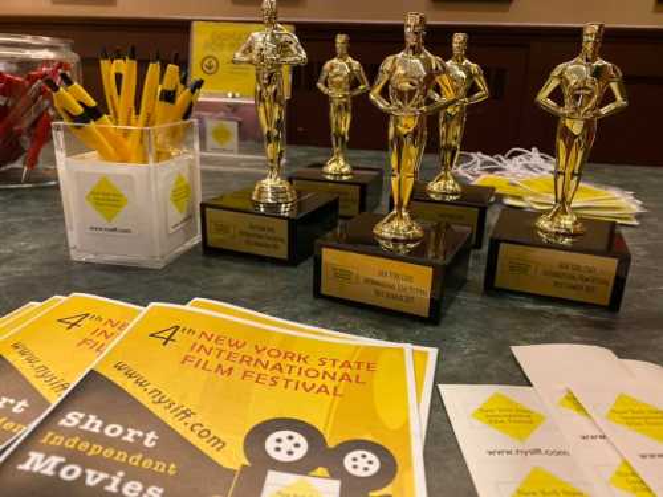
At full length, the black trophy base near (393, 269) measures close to 0.096m.
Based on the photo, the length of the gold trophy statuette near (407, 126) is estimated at 0.147m.
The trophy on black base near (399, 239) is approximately 0.095m in width.
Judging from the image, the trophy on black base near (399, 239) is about 0.186m long.
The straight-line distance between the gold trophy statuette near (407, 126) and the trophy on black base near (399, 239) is 0.072m.
